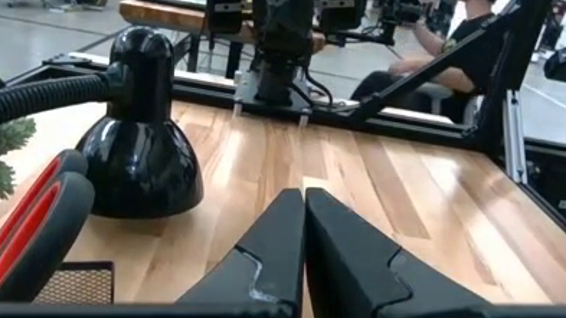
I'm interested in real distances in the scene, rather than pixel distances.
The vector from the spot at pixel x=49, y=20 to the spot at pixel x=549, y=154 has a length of 191.9 inches.
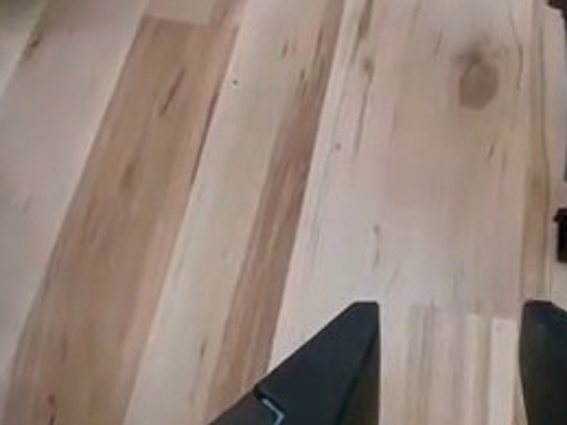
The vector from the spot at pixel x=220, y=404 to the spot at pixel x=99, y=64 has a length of 6.4 inches.
